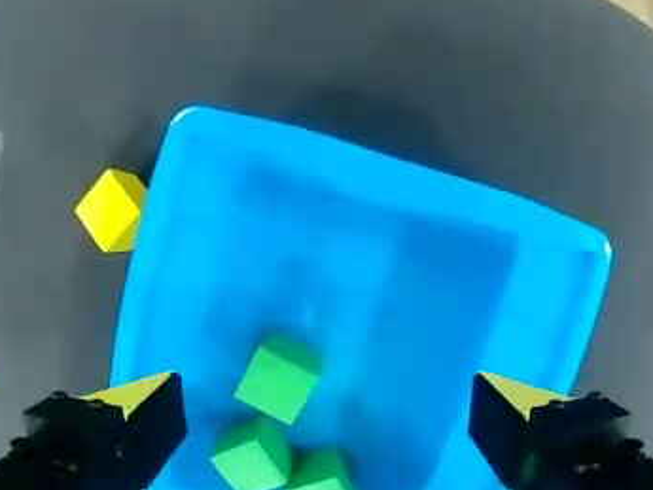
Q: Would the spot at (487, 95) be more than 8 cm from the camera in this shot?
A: yes
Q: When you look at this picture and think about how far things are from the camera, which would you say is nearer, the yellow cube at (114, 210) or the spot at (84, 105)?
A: Closer: the yellow cube at (114, 210)
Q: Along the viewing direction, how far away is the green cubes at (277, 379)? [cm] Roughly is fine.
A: About 17 cm from the camera.
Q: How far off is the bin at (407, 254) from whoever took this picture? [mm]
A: Looks like 192 mm.
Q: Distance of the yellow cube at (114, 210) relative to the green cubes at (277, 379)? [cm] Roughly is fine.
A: That's roughly 11 cm.
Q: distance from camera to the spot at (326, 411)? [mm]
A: 200 mm or so.
